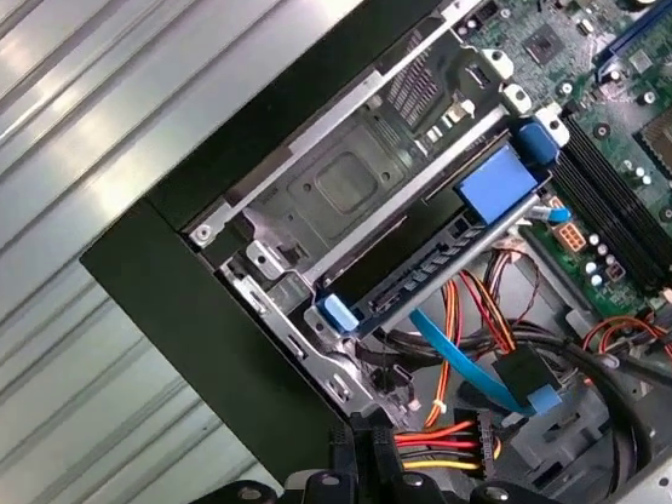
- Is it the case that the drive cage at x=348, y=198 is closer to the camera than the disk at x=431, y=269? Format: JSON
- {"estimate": false}
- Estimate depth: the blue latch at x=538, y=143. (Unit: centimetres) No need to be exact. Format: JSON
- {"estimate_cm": 19}
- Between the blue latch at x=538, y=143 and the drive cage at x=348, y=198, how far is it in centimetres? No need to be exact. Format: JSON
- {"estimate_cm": 17}
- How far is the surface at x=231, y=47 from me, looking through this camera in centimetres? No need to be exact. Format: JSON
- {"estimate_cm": 35}
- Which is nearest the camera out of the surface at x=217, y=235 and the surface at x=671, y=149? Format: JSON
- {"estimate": "surface at x=217, y=235"}
